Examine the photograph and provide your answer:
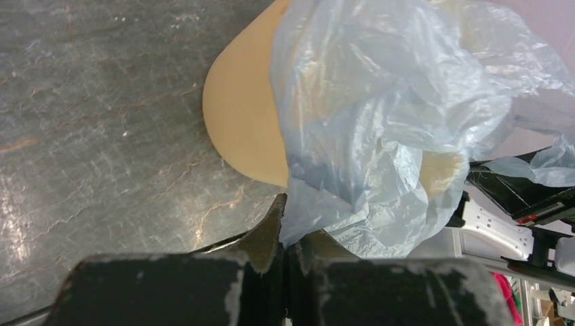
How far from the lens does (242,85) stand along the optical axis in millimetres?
271

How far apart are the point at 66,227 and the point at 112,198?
0.162 feet

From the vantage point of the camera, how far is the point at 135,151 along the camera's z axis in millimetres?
341

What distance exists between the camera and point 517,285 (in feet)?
3.600

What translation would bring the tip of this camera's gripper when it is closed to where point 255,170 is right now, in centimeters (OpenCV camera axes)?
(-4.1, -1.1, 19.8)

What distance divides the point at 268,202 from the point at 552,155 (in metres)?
0.350

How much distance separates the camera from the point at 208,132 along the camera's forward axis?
14.65 inches

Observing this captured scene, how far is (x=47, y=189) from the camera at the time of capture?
29.3 centimetres

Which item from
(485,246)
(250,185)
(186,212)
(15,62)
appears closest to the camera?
(15,62)

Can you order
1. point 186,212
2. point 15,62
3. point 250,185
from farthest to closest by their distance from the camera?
1. point 250,185
2. point 186,212
3. point 15,62

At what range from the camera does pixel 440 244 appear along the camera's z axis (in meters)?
0.746

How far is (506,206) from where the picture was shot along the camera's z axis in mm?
343

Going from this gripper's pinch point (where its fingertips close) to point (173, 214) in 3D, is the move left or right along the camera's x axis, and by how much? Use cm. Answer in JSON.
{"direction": "left", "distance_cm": 14.7}

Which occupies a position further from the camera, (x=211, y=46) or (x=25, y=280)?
(x=211, y=46)

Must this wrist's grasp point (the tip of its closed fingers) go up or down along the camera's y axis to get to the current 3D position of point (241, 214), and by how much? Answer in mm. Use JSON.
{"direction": "down", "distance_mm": 54}

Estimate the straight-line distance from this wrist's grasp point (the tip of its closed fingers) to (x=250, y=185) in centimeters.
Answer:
28.6

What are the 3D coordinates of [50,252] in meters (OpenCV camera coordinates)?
(-0.245, 0.090, 0.294)

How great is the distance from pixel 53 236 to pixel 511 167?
0.491m

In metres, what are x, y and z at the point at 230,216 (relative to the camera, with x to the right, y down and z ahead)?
(-0.087, 0.073, 0.411)

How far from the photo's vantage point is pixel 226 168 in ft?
1.335

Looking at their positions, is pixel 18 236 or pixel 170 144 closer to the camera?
pixel 18 236

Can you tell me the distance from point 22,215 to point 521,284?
1443mm

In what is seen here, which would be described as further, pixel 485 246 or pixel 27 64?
pixel 485 246

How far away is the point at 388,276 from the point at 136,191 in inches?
14.36

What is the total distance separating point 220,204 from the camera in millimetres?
403

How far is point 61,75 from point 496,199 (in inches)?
19.68

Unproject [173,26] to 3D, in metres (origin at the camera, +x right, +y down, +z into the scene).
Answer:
(-0.150, -0.173, 0.367)
